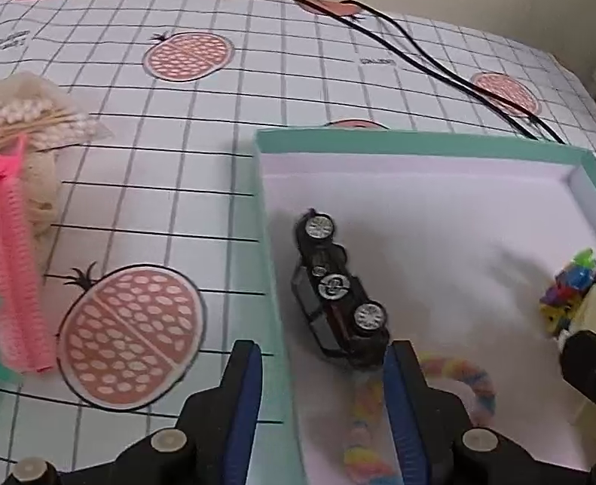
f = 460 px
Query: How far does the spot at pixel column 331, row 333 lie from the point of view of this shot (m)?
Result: Roughly 0.167 m from the viewpoint.
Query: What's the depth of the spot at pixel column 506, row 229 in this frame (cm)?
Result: It's about 24.4 cm away.
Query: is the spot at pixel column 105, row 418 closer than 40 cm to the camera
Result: Yes.
